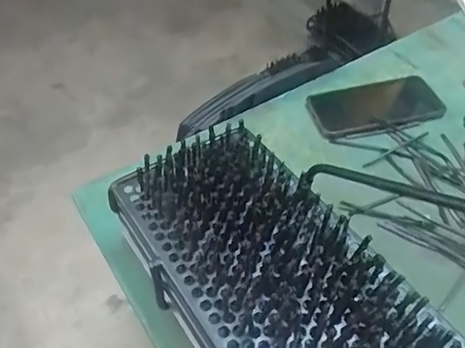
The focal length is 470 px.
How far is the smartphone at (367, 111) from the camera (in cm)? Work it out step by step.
Opposite edges: (312, 121), (438, 97)
Real size across the line of sight ≈ 16.2 cm
Size in pixels = √((438 − 312)² + (121 − 97)²) = 128 px
Distance from the camera = focal length × real size / size in pixels = 470 × 16.2 / 128 = 59.5 cm
